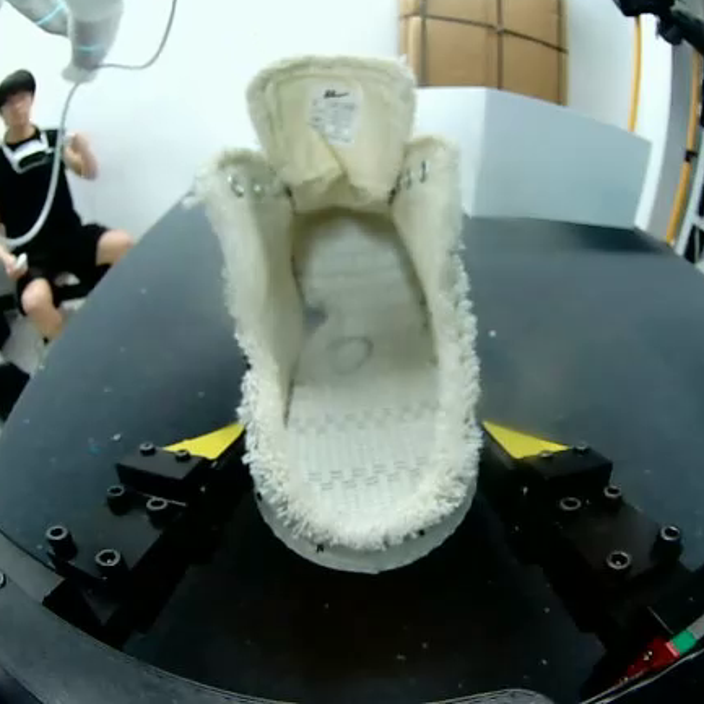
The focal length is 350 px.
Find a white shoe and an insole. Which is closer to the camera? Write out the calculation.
White shoe: at (337, 223), depth ≈ 16.4 cm
Insole: at (361, 412), depth ≈ 11.9 cm
Compare the depths: 11.9 < 16.4
Closer to the camera: insole
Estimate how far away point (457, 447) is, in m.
0.079
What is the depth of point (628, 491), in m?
0.098
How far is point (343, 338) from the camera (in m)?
0.150
